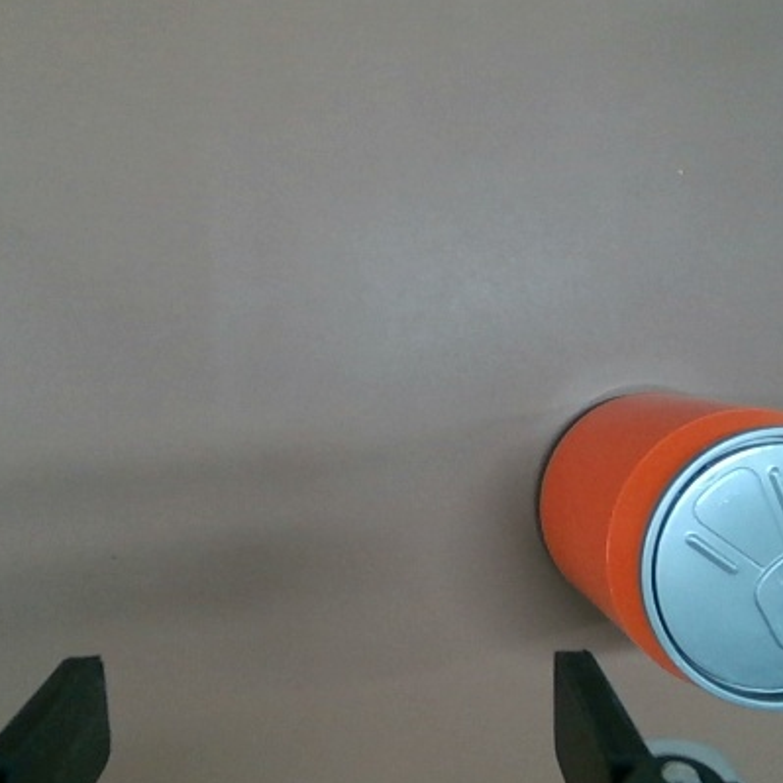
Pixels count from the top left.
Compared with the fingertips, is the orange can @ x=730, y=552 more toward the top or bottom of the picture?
top
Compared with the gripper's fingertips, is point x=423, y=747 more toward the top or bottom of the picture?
bottom
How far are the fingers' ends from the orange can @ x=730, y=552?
0.338 m
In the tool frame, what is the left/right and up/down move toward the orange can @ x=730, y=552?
0.211 m right, then 0.064 m down
